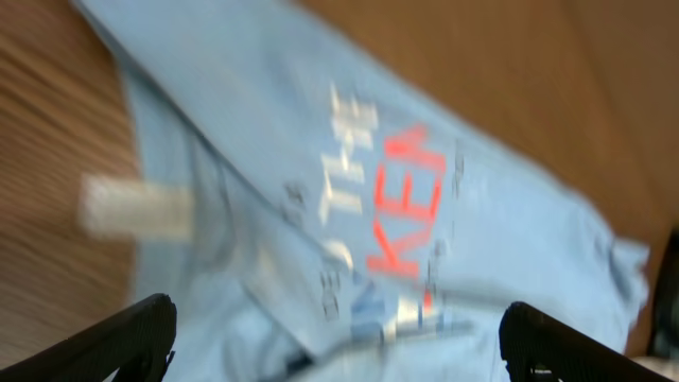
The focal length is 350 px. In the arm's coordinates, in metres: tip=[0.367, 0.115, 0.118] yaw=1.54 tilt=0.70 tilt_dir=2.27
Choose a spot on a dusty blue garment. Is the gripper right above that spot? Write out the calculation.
Dusty blue garment: pixel (383, 226)
Going straight down, the gripper lands at: (223, 245)
Offset right in the picture ~ 0.121 m
Offset up in the picture ~ 0.005 m
Picture right, in the arm's axes = (cos(yaw), sin(yaw)) = (cos(1.54), sin(1.54)) = (0.031, 1.000)
Picture up, in the arm's axes = (-sin(yaw), cos(yaw)) = (-1.000, 0.031)
Move = offset right * picture right + offset up * picture up = 0.121 * (0.031, 1.000) + 0.005 * (-1.000, 0.031) = (-0.001, 0.121) m
Target = tip + move = (0.367, 0.115) + (-0.001, 0.121) = (0.366, 0.236) m
Distance to move = sqrt((-0.001)**2 + 0.121**2) = 0.121 m
Lined up (within 0.02 m)? 0.121 >= 0.02, so no
